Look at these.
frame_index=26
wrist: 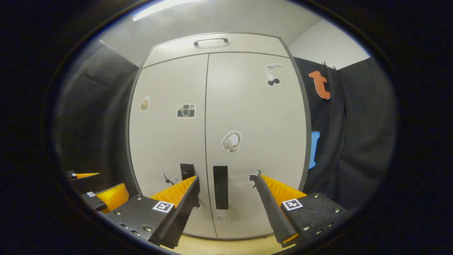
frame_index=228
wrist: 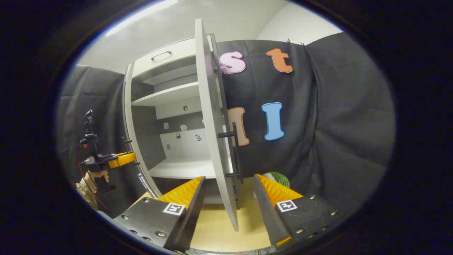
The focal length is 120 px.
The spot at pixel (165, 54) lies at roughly thirty centimetres from the camera.
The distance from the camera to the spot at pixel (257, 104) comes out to sixty centimetres.
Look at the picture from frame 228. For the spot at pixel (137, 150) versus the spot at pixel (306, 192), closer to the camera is the spot at pixel (137, 150).
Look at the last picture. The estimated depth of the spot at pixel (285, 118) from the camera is fifty-nine centimetres.
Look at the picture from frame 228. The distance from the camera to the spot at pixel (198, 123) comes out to sixty-three centimetres.
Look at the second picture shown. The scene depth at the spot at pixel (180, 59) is thirty-one centimetres.
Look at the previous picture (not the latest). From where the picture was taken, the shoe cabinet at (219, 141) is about twenty-two centimetres away.
